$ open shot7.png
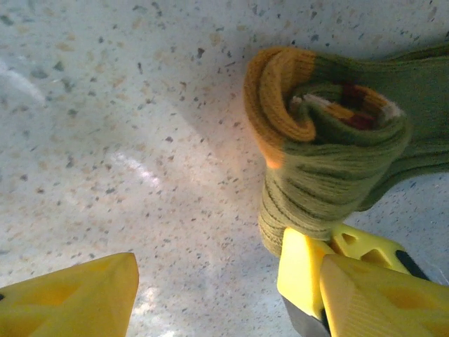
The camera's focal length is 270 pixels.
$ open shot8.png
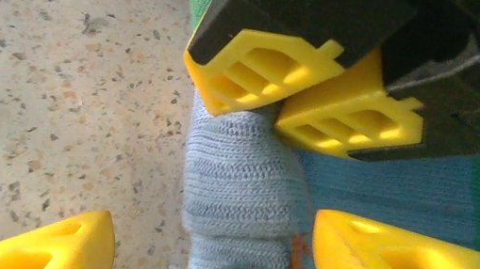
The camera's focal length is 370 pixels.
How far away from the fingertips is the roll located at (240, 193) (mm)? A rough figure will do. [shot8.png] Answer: Approximately 14 mm.
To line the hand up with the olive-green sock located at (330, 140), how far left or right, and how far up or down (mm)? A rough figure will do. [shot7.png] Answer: 34 mm to the right and 39 mm up.
